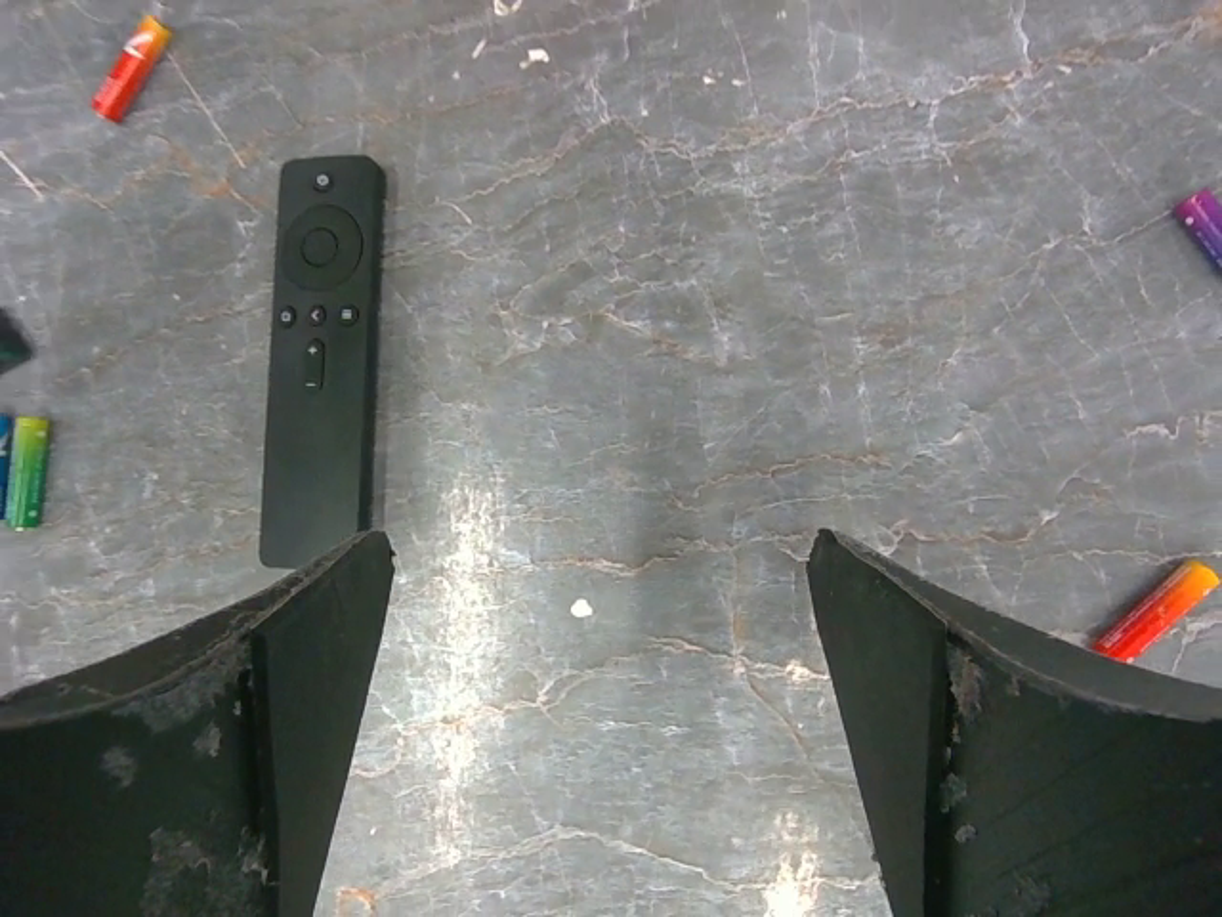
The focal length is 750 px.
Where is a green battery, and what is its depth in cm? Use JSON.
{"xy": [31, 430], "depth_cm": 28.5}
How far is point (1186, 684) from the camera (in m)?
0.076
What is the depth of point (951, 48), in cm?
25.6
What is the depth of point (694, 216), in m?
0.264
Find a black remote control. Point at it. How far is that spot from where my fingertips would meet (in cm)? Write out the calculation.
Where the fingertips would meet: pixel (596, 551), depth ≈ 14.9 cm
Black remote control: pixel (333, 195), depth ≈ 26.9 cm
Ahead = object depth - fingertip depth = 26.9 - 14.9 = 12.0 cm
Right of the fingertips ≈ -9.7 cm
Down from the fingertips ≈ -11.4 cm
Distance = √(ahead² + right² + down²) = √(12.0² + (-9.7)² + (-11.4)²) = 19.2 cm
